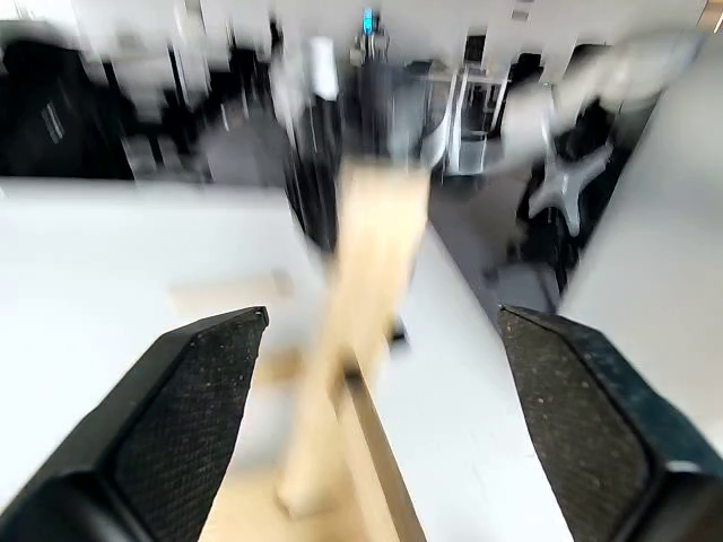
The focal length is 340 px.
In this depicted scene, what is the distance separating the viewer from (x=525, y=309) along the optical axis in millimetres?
90

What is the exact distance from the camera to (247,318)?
0.092 metres

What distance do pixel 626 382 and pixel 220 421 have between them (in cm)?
7.9

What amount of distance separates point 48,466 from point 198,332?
0.099 feet

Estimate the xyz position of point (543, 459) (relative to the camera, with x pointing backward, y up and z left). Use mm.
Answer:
(-75, -36, -37)

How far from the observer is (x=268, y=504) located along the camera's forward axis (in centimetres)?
23.9

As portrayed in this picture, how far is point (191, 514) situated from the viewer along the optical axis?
0.206ft

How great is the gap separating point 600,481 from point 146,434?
0.075m

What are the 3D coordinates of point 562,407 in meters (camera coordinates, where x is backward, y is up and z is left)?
(-0.068, -0.022, -0.037)

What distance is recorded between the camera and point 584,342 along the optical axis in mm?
65

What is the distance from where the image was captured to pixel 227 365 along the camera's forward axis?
79mm

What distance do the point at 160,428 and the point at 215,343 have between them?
0.068 feet

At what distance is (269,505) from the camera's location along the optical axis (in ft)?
0.780

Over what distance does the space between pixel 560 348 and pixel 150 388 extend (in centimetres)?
7.5

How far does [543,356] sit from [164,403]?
0.245ft

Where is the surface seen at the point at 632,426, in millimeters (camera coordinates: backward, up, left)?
(-52, -20, -40)

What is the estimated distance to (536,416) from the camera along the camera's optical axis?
0.078 metres

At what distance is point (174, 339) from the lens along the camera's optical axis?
0.069m
